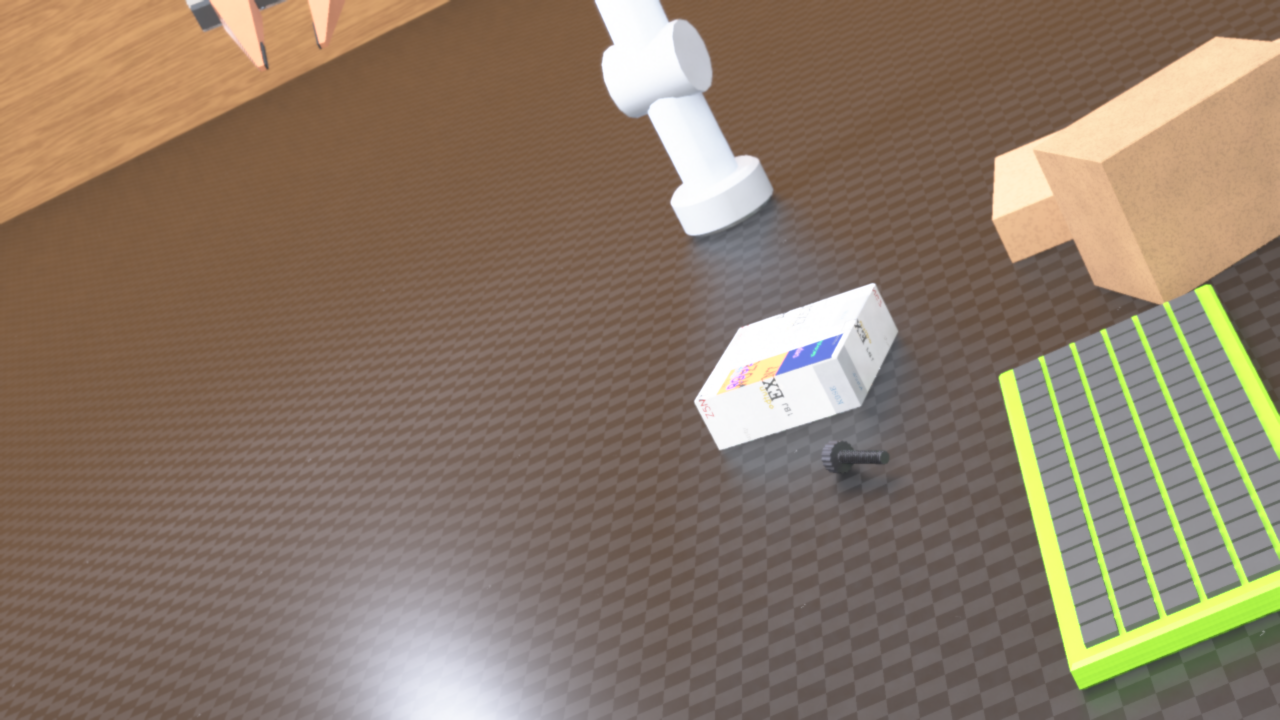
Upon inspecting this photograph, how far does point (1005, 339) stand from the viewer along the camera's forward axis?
1.48m

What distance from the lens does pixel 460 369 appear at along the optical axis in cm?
198.1

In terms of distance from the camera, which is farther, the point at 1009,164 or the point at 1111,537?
the point at 1009,164

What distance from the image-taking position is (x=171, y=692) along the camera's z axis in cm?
162.0

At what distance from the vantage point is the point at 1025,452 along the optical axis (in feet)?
4.20

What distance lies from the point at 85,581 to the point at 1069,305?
0.88m

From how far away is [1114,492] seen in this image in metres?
1.18

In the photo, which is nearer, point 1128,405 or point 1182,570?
point 1182,570

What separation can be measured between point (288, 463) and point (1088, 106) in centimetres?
70.0

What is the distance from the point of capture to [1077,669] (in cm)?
106.0

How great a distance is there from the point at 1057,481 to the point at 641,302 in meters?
0.72

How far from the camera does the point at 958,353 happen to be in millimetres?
1493

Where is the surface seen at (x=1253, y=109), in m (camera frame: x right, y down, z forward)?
(0.355, -0.145, 1.398)

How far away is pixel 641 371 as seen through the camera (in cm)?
175.4

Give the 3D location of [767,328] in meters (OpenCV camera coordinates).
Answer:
(0.084, -0.021, 1.584)

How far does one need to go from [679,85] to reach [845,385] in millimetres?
521

